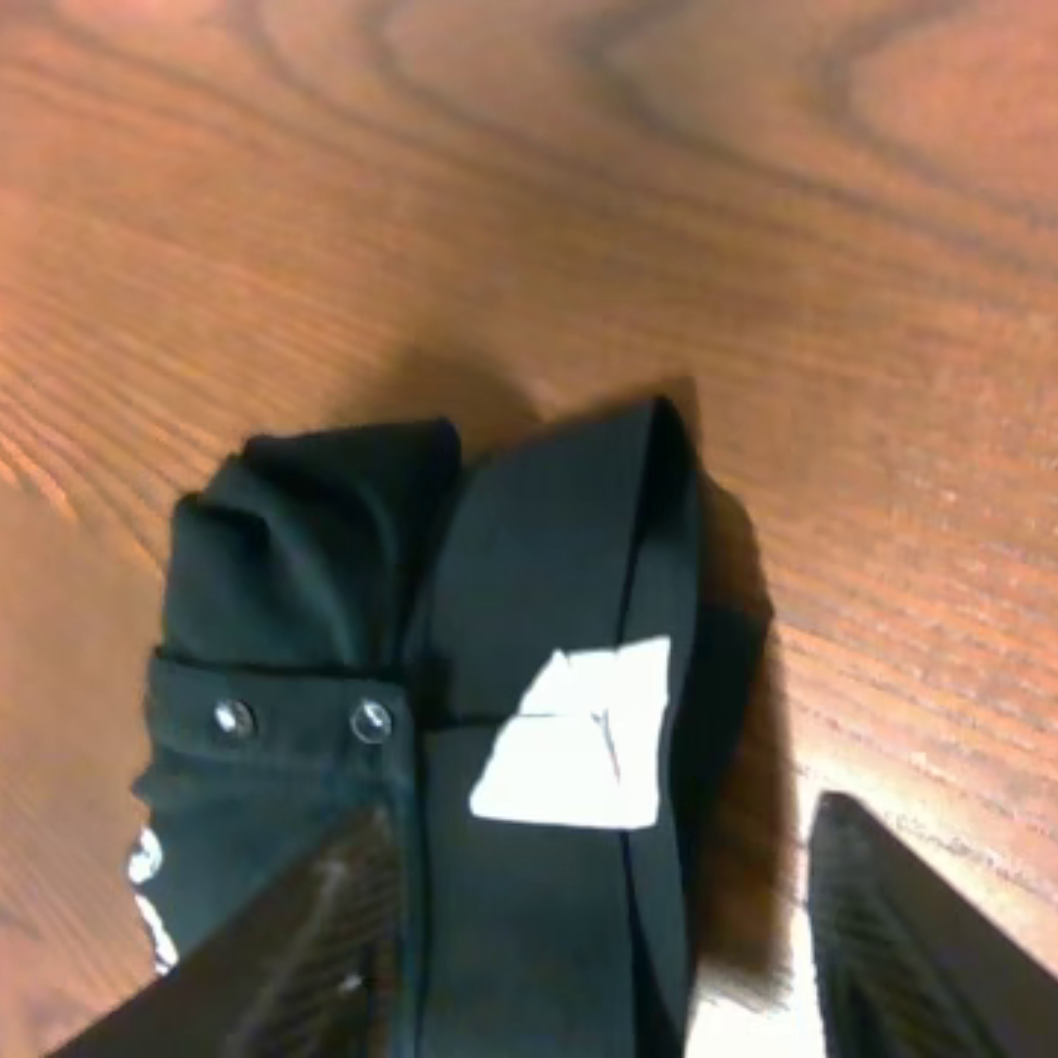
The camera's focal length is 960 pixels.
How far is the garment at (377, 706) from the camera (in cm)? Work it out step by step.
True size: about 17.6 cm
Edge pixels: (152, 679), (729, 750)
Apparent size = sqrt((729 - 152)^2 + (750 - 679)^2) = 581 px
Distance from the camera = focal length * true size / apparent size = 960 * 17.6 / 581 = 29.1 cm
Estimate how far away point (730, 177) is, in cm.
29.3
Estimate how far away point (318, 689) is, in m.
0.270
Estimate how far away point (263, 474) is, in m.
0.297
